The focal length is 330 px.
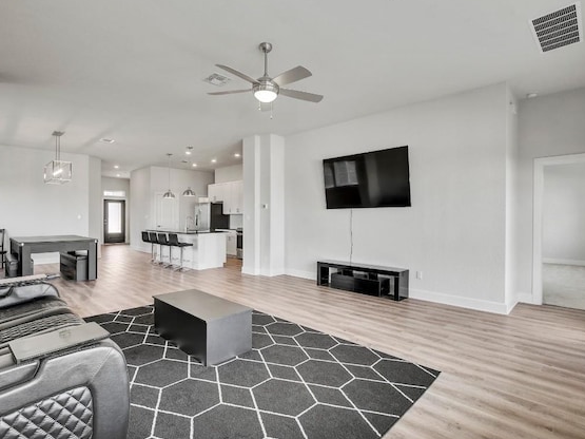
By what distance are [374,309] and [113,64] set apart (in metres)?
4.53

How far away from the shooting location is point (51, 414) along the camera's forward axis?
4.88 feet

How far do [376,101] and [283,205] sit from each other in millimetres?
3109

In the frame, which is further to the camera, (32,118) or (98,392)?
(32,118)

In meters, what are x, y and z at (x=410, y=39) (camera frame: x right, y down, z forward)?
(1.20, -1.82, 3.28)

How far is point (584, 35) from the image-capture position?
319cm

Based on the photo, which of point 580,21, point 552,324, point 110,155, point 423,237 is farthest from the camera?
point 110,155

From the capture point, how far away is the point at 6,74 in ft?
13.3

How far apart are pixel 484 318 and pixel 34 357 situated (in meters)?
4.58

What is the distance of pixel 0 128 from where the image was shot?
6587 mm

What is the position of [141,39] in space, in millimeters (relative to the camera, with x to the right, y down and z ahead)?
(-1509, -1801, 3264)

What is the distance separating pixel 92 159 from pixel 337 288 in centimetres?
862

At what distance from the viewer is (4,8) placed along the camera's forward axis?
278 cm

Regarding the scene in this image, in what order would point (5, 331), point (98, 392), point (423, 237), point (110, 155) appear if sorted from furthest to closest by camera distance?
1. point (110, 155)
2. point (423, 237)
3. point (5, 331)
4. point (98, 392)

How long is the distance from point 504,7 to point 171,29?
9.81ft

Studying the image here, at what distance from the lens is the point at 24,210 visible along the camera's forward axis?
854cm

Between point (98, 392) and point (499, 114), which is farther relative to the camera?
point (499, 114)

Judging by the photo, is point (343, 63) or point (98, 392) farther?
point (343, 63)

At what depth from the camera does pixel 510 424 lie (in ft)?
6.74

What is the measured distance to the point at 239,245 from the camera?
1018cm

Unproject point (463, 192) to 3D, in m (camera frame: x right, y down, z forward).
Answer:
(2.48, -0.39, 4.71)

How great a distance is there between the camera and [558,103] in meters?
4.66

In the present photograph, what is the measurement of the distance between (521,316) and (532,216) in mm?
1562
